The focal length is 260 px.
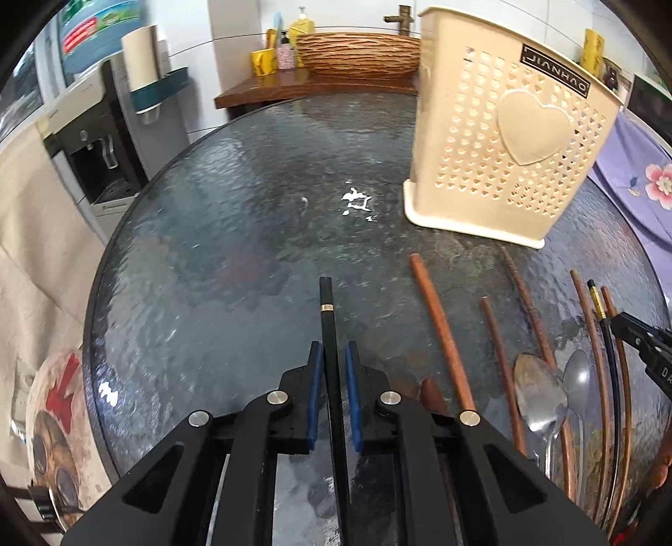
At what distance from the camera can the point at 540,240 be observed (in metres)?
0.171

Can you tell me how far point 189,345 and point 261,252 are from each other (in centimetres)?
8.0

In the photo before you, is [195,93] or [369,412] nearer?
[369,412]

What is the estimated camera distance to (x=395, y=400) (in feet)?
0.250

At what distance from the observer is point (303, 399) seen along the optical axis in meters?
0.080

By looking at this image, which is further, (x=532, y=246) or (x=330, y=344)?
(x=532, y=246)

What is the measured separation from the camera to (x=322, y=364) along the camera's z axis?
104mm

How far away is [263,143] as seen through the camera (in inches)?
11.11

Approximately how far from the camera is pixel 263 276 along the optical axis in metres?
0.163

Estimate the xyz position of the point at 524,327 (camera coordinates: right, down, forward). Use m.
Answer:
(0.125, 0.030, 0.135)

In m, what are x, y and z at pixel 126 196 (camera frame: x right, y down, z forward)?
(-0.608, -0.249, 0.534)

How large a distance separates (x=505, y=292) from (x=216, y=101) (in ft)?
2.526

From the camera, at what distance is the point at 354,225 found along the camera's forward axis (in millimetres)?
188

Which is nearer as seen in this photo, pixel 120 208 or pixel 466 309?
pixel 466 309

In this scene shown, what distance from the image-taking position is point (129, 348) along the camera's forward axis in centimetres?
13.0

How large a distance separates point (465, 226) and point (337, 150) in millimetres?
165

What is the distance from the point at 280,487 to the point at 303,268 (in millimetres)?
130
